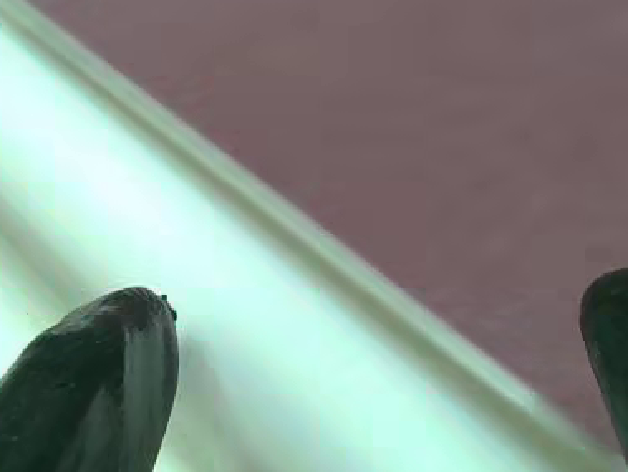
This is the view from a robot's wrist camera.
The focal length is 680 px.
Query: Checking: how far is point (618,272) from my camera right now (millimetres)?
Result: The depth is 98 millimetres.
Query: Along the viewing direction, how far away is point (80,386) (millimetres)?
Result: Close to 70 millimetres.
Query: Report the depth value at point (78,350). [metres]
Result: Close to 0.075 metres.
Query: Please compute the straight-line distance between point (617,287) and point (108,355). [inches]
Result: Close to 2.7 inches.
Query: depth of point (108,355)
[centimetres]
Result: Approximately 7.6 centimetres.
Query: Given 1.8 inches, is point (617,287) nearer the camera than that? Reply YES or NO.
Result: NO
